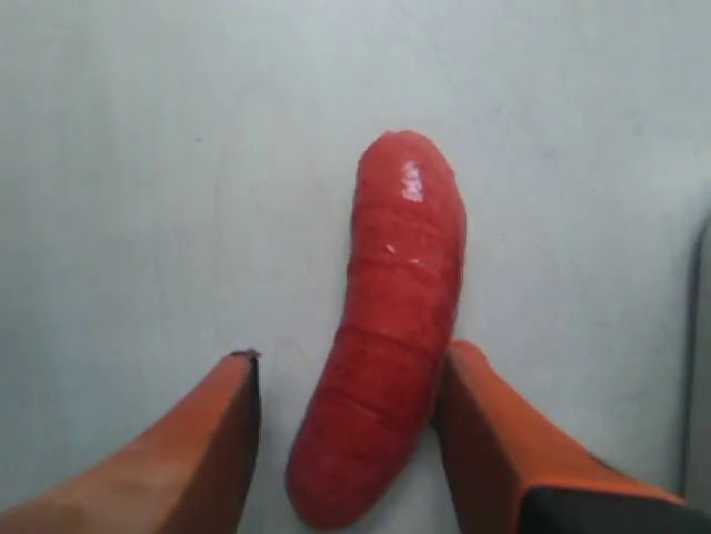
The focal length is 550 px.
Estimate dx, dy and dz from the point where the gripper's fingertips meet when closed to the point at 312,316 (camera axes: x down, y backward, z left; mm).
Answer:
(-13, -24, 10)

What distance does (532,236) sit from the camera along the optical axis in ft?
0.458

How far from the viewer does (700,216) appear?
0.450 ft

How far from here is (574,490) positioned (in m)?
0.069

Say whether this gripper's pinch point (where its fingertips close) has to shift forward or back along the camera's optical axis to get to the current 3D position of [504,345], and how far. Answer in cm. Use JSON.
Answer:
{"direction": "forward", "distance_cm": 2.2}

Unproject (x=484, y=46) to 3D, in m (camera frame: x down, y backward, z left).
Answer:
(-0.049, -0.137, -0.033)

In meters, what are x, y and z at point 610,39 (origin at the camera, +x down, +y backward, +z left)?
(-0.050, -0.135, -0.063)

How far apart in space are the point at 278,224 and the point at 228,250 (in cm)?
1.5

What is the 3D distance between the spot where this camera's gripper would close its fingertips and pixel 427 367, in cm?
1.8

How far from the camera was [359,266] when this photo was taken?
0.119 meters

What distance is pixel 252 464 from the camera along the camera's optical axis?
11.3 cm

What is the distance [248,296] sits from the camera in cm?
14.4

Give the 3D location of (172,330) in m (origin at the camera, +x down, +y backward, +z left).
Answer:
(0.023, -0.146, 0.048)

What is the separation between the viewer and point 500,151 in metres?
0.139

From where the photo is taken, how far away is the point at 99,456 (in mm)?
149

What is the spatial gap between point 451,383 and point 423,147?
0.050 meters

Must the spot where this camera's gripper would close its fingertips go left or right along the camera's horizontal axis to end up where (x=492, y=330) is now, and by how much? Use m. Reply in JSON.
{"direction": "right", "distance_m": 0.036}

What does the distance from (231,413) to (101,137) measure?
88 millimetres

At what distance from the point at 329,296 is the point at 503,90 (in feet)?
0.224

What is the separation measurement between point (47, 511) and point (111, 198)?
3.83 inches

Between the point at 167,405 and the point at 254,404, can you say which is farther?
the point at 167,405

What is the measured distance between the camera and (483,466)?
3.51 inches

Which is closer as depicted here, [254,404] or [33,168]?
[254,404]

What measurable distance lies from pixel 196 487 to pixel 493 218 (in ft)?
0.312

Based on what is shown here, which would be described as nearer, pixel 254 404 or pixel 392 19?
pixel 254 404
